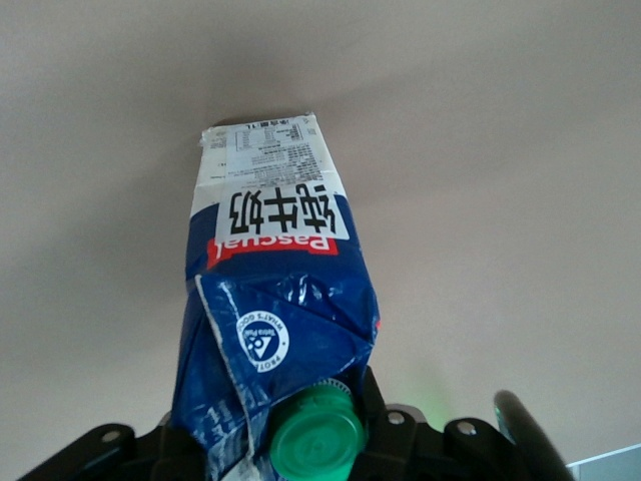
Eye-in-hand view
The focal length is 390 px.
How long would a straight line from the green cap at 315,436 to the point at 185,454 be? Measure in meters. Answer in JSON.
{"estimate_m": 0.036}

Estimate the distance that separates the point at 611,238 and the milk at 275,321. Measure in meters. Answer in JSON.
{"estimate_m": 0.374}

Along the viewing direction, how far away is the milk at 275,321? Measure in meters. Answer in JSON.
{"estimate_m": 0.111}

